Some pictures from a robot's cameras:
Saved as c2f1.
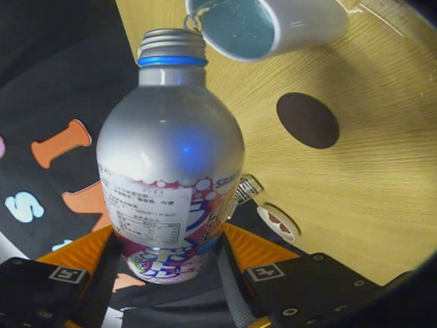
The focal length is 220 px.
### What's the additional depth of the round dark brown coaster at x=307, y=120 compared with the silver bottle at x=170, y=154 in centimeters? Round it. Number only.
14

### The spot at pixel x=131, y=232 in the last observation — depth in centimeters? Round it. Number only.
9

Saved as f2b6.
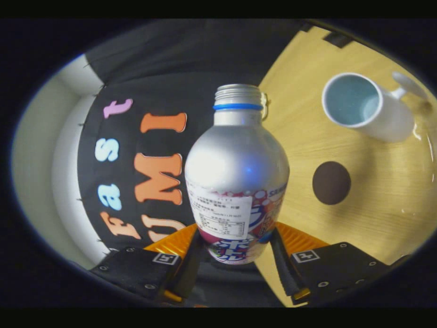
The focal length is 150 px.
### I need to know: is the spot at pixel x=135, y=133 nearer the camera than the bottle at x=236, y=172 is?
Nope

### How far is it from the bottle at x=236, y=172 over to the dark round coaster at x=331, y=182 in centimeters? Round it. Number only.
19

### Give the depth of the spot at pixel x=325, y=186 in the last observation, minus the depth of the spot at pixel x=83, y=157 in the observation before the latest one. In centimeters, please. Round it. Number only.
-49

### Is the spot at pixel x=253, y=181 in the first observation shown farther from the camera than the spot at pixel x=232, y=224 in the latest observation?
Yep

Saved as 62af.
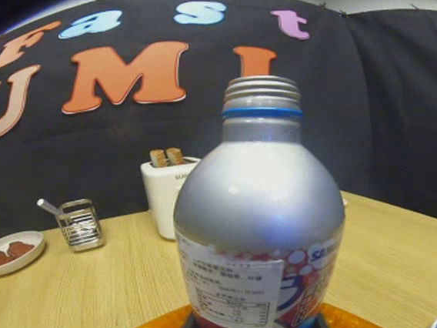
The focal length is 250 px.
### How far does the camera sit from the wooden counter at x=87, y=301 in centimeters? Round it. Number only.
24

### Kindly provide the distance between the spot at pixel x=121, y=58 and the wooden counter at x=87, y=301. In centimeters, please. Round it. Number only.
66

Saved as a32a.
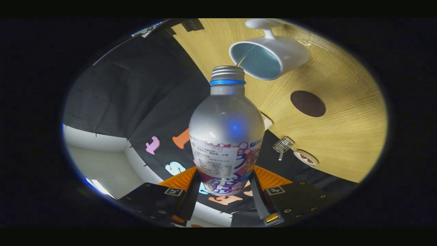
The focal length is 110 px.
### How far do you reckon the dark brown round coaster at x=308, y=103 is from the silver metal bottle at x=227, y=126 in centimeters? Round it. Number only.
19

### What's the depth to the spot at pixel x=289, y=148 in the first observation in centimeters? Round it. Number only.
28

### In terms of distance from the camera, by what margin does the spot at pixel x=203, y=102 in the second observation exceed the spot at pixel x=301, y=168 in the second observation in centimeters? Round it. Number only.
46

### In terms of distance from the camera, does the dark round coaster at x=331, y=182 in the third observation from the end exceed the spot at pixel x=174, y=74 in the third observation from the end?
Nope

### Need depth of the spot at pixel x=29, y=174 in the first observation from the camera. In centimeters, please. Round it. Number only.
61

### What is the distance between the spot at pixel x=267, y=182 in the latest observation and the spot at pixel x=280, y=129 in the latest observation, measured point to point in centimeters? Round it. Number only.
38

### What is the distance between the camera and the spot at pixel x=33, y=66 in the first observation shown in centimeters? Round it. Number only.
52

